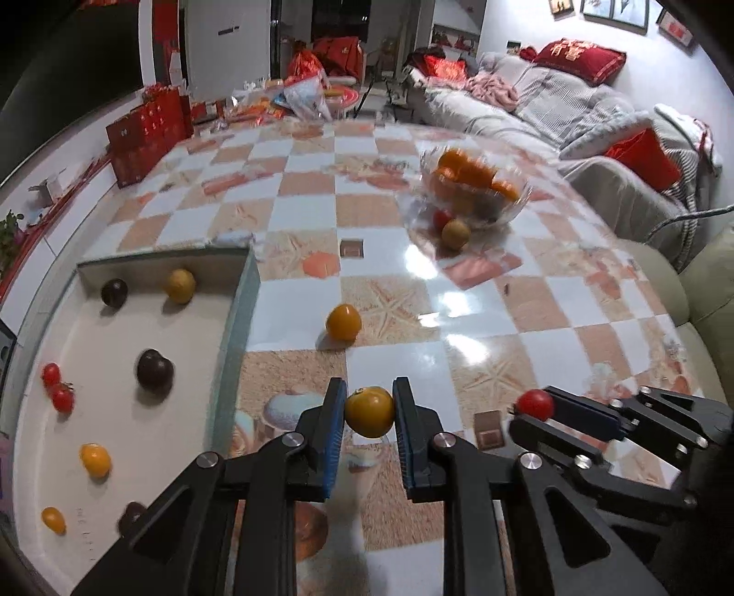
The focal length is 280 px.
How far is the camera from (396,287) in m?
0.214

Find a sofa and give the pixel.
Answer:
(604, 177)

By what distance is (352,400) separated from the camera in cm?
11.0

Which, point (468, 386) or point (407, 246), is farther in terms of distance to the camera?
point (407, 246)

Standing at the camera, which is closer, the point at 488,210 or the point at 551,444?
the point at 551,444

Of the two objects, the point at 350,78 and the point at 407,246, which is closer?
the point at 407,246

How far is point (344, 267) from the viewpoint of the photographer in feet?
0.733

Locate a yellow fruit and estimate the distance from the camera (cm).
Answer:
(180, 285), 17.3 cm

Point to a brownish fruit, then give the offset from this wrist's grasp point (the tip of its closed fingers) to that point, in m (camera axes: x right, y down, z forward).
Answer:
(456, 234), offset (0.076, -0.104, 0.104)

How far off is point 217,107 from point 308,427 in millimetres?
3696

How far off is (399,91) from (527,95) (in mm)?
1420

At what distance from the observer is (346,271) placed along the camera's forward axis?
22.0 centimetres

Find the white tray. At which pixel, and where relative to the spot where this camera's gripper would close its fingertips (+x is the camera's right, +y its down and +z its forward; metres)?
(238,303), offset (-0.076, -0.041, 0.020)

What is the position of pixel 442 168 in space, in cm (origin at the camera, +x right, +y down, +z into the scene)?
(7.7, -15.3, 26.4)

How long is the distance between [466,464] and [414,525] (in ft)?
0.287

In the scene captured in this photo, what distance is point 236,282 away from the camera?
0.645 feet

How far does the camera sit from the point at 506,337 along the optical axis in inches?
7.66

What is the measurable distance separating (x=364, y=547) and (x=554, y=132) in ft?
6.168

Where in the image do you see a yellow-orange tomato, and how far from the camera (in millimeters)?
(369,411), 105 millimeters

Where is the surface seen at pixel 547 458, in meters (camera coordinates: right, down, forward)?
(0.080, 0.065, 0.097)

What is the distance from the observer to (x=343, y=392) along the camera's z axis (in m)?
0.114

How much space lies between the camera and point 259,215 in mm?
260
